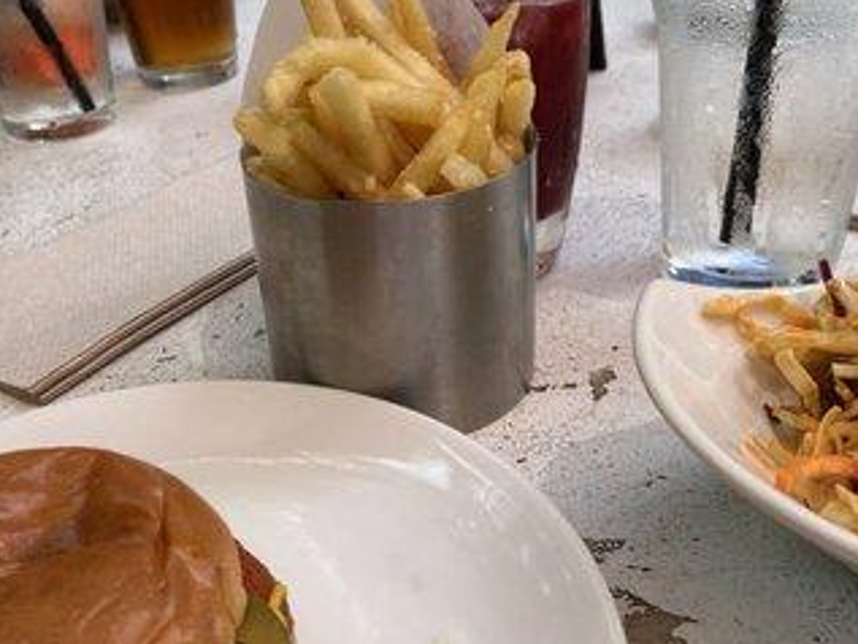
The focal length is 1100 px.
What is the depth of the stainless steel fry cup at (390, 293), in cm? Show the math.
Endpoints: (257, 282), (537, 282)
Real size: about 8.3 cm
Apparent size = 537 - 257 = 280 px
Distance from the camera = focal length * real size / apparent size = 1100 * 8.3 / 280 = 32.6 cm
